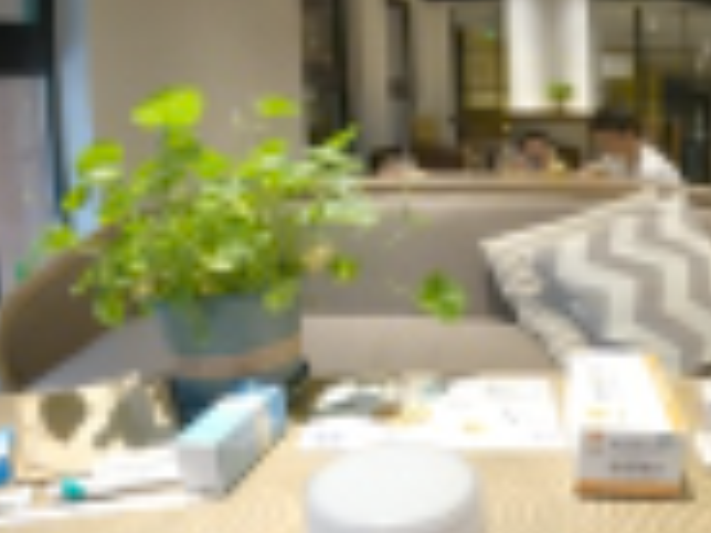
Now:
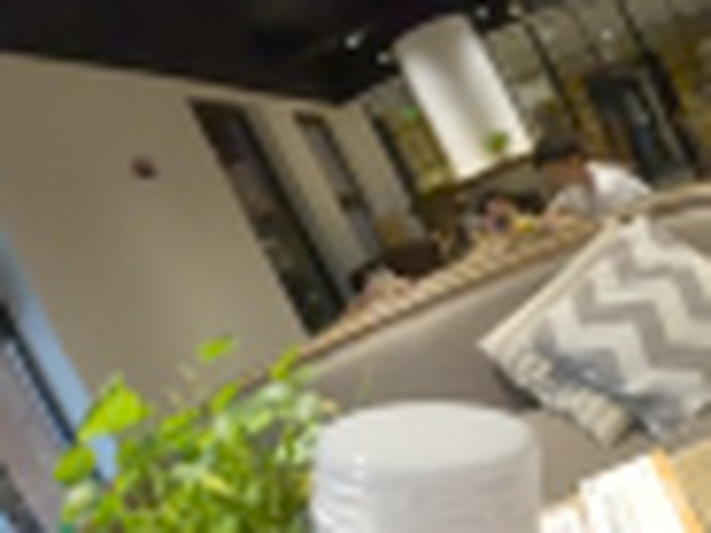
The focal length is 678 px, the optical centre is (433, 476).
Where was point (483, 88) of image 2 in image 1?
[570, 40]
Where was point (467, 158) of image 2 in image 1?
[525, 94]
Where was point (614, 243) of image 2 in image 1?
[645, 207]
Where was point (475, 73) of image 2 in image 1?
[569, 24]
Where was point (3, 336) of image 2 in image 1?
[40, 70]
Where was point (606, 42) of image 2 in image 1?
[703, 53]
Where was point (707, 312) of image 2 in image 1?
[706, 301]
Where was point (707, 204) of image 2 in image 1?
out of view
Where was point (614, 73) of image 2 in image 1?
[696, 85]
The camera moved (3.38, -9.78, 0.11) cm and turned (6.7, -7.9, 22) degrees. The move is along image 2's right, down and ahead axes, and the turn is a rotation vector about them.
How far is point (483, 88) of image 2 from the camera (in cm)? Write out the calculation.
Same point in image 1: (570, 40)
Lens distortion: too large to triangulate
Depth by eye ≈ 454.1 cm
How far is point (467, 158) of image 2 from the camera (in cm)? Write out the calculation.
Same point in image 1: (525, 94)
Lens distortion: too large to triangulate
Depth by eye ≈ 474.3 cm
